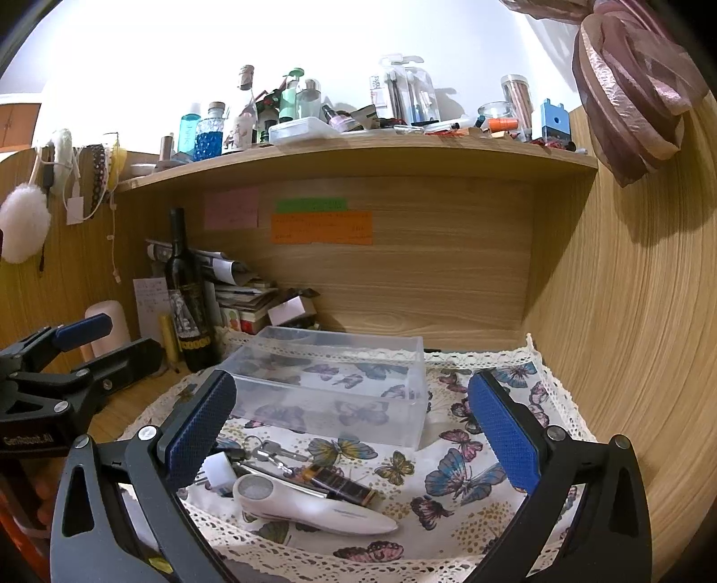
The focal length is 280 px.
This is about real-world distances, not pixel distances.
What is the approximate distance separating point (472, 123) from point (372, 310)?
387mm

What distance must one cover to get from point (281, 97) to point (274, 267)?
346mm

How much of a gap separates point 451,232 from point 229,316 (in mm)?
441

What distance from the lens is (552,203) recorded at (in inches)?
13.76

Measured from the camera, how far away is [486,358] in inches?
17.60

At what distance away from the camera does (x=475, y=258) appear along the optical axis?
48.1 centimetres

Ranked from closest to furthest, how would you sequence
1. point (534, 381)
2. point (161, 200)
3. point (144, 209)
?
1. point (534, 381)
2. point (144, 209)
3. point (161, 200)

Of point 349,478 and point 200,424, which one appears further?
point 349,478

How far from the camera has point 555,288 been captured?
355 mm

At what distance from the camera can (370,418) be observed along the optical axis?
280 millimetres

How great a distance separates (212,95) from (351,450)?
80.1 cm

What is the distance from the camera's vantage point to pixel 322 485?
22.5 cm

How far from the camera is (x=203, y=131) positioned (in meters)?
0.327

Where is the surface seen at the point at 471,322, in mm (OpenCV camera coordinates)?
(240, 49, 515)

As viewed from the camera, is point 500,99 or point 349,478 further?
point 500,99

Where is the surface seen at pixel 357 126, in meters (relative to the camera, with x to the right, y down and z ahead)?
(0.007, -0.197, 0.275)

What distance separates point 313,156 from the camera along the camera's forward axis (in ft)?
0.998

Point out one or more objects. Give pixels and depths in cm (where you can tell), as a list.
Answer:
- shaver [309, 505]: 18.5 cm
- box [332, 386]
